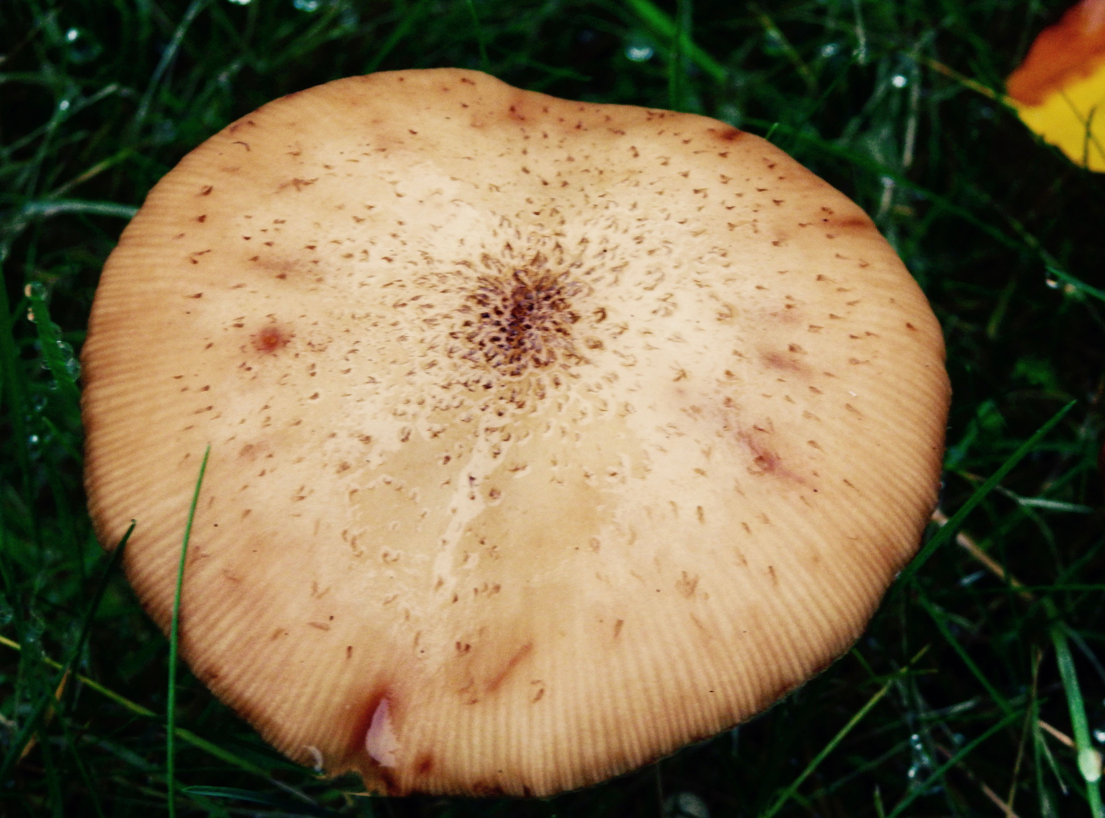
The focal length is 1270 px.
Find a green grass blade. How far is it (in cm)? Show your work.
Pixel: (979, 497)
Edges: (898, 586), (1072, 400)
Span in the image = √((1072 - 898)² + (586 - 400)²) = 255 px
Actual span ≈ 2.7 cm
Distance = focal length × actual span / span in the image = 1270 × 2.7 / 255 = 13.4 cm
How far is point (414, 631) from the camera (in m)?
0.112
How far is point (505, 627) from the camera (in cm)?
11.2
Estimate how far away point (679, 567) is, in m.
0.112
